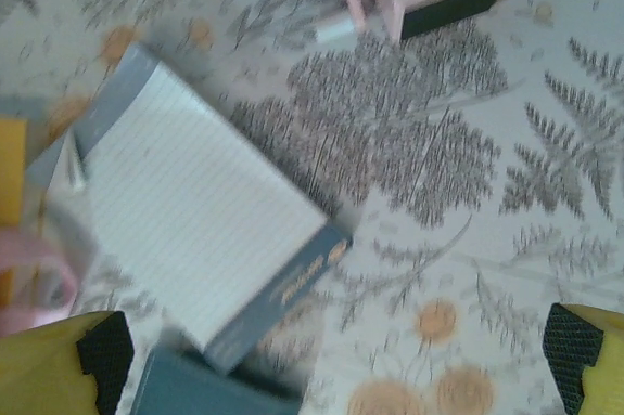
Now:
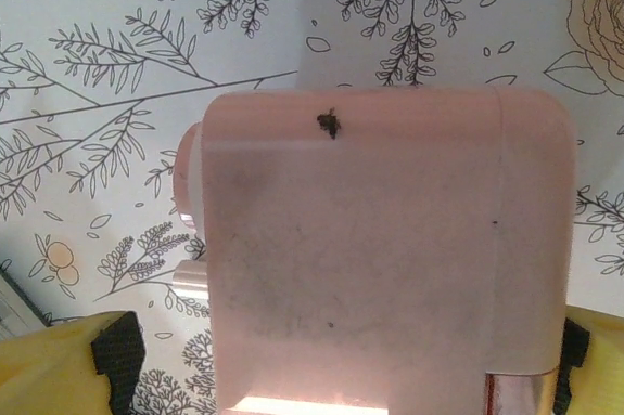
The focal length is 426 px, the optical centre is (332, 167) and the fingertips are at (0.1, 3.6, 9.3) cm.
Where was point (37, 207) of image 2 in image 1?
[184, 1]
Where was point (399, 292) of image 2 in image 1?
out of view
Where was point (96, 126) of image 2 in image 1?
out of view
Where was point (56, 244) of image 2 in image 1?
[197, 23]
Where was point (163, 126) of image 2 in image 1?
out of view
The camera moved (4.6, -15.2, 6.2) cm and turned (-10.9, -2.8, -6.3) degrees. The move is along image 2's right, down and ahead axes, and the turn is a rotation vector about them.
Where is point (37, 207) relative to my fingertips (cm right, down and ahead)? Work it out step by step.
In image 1: (184, 1)
Lens distortion: small
Without the rotation = (184, 1) rotated by (10.9, 2.8, 6.3) degrees = (218, -114)
Parallax in y = -114 − 207 = -321 px
Pixels from centre = -114 − 167 = -281 px
Depth = (focal length × move down − pixels from centre × move ahead) / parallax = (426 × (-15.2) − (-281) × 6.2) / (-321) = (-6475.2 − (-1742.2)) / (-321) = -4733 / (-321) = 14.7 cm
Right of the camera ≈ -10.3 cm
Down from the camera ≈ 1.4 cm
Offset = (right, down, depth) − fingertips = (-10.3, 1.4, 14.7) − (0.1, 3.6, 9.3) = (-10.4, -2.2, 5.4) cm
Would closing now pinch that exact spot? no
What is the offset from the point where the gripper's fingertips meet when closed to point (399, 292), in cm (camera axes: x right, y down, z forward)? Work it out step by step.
In image 1: out of view, so can't triangulate
Depth ≈ 6.9 cm
Right of the camera = (x − centre x) × depth / focal length = (399 − 332) × 6.9 / 426 = 1.1 cm
Down from the camera = (y − centre y) × depth / focal length = (292 − 167) × 6.9 / 426 = 2.0 cm
Offset = (right, down, depth) − fingertips = (1.1, 2.0, 6.9) − (0.1, 3.6, 9.3) = (1.0, -1.6, -2.4) cm
Would closing now pinch that exact spot? no
